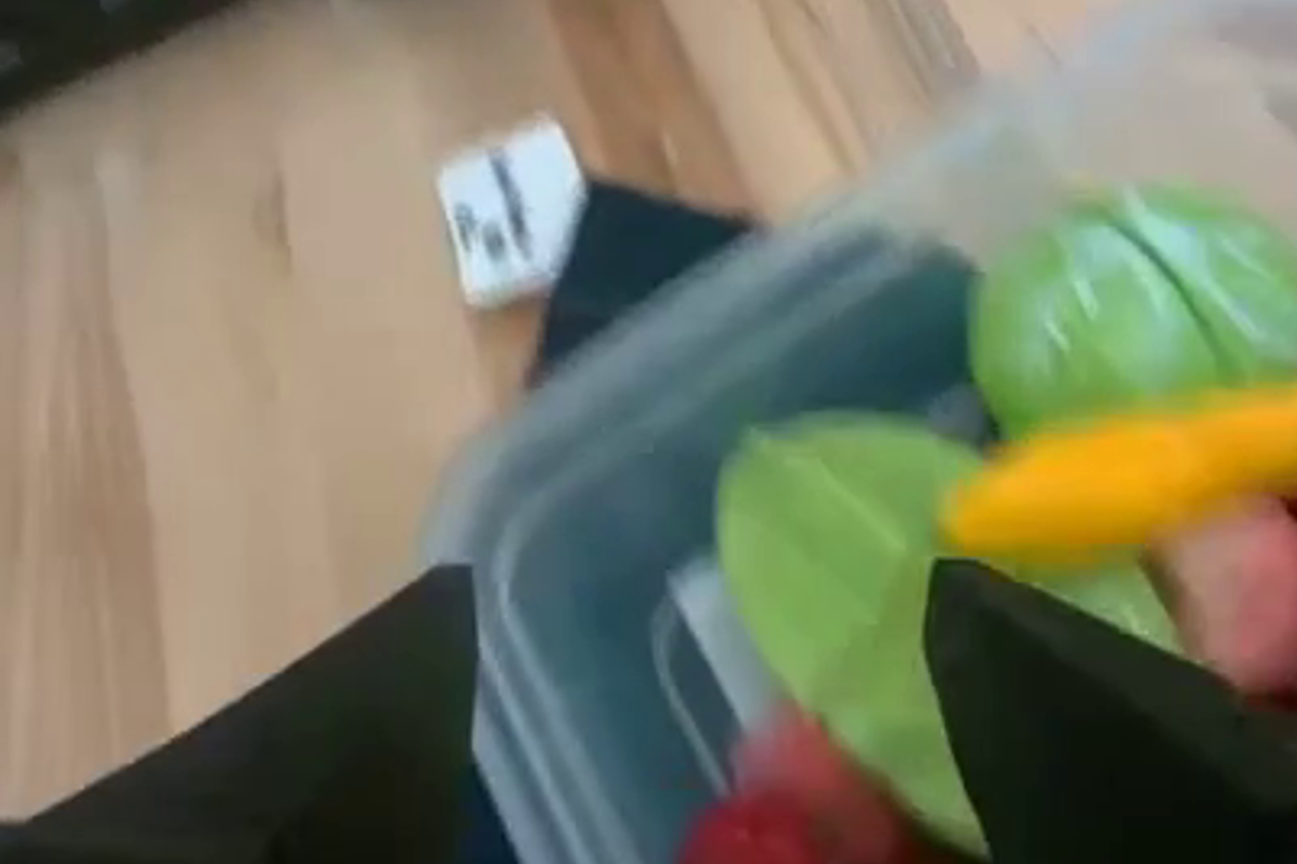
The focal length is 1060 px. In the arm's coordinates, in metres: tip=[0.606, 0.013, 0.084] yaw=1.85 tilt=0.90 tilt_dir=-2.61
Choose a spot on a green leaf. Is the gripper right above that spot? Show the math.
Green leaf: at (842, 593)
Where the gripper would land: (787, 716)
Error right in the picture ≈ 0.010 m
Error up in the picture ≈ 0.015 m
Picture right, in the arm's axes = (cos(yaw), sin(yaw)) = (cos(1.85), sin(1.85)) = (-0.276, 0.961)
Picture up, in the arm's axes = (-sin(yaw), cos(yaw)) = (-0.961, -0.276)
Move = error right · picture right + error up · picture up = 0.010 · (-0.276, 0.961) + 0.015 · (-0.961, -0.276) = (-0.017, 0.005) m
New position = tip + move = (0.606, 0.013) + (-0.017, 0.005) = (0.589, 0.018) m
Length of the move = √((-0.017)² + 0.005²) = 0.018 m
Lined up (within 0.02 m)? 0.018 < 0.02, so yes
